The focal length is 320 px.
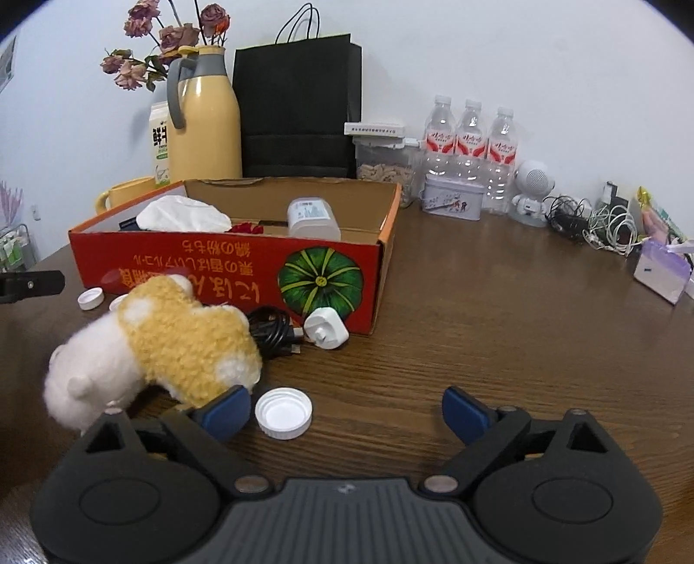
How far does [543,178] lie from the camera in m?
0.497

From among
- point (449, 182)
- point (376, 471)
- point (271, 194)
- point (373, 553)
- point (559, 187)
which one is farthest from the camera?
point (559, 187)

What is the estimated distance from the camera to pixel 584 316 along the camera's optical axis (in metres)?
0.269

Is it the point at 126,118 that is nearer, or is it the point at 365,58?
the point at 365,58

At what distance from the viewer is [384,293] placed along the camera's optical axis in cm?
28.9

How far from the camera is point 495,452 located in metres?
0.067

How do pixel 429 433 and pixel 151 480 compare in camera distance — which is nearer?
pixel 151 480

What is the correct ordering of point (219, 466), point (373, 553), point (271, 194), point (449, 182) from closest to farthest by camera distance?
point (373, 553) → point (219, 466) → point (271, 194) → point (449, 182)

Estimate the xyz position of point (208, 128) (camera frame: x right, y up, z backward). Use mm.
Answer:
(-229, 306, -435)

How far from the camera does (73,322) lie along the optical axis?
228 millimetres

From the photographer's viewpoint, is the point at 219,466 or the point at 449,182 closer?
the point at 219,466

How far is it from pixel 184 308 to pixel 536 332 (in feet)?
0.871

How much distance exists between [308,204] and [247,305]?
0.363ft

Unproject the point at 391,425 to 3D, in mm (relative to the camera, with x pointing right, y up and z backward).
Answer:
(24, -61, -168)

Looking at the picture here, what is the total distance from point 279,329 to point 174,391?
0.264ft

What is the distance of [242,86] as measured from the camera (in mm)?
505

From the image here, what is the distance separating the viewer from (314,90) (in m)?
0.481

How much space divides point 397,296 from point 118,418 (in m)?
0.243

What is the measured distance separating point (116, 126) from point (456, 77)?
3.216ft

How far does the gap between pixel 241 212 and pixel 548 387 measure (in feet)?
1.423

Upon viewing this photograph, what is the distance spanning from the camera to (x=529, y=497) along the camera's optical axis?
0.047 m

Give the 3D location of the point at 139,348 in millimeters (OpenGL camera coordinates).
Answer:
(-109, -19, -145)

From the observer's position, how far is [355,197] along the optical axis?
0.397 metres
